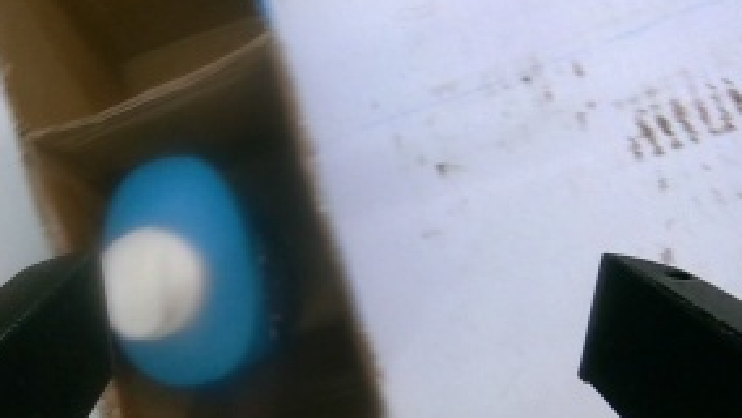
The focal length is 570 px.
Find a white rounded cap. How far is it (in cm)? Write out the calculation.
Position in the image: (152, 265)
Edge pixels: (147, 227), (164, 336)
Span in the image = sqrt((164 - 147)^2 + (336 - 227)^2) = 110 px
Actual span ≈ 3.3 cm
Depth = focal length * actual span / span in the image = 570 * 3.3 / 110 = 17.1 cm
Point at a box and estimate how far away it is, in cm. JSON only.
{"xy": [137, 48], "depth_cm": 35.3}
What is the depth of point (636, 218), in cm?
34.0
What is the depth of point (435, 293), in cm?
34.7
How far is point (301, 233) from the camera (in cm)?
35.0
